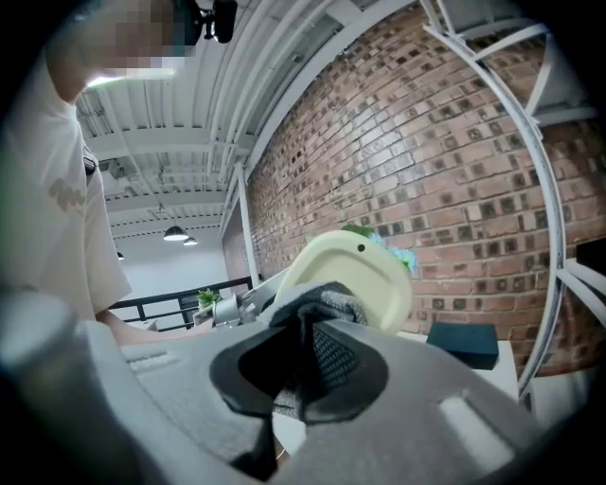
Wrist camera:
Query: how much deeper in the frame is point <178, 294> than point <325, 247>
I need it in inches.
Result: 43.3 inches farther.
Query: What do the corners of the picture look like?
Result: Dark and shadowed
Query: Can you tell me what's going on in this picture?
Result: A wide-angle view shows a person in a light T-shirt beside a grey object with a dark opening, with a pale yellow-green item and a brick wall behind it.
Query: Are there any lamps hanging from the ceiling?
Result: Yes, dark-shaded lamps hang in the background.
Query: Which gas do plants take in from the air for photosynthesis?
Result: Carbon dioxide
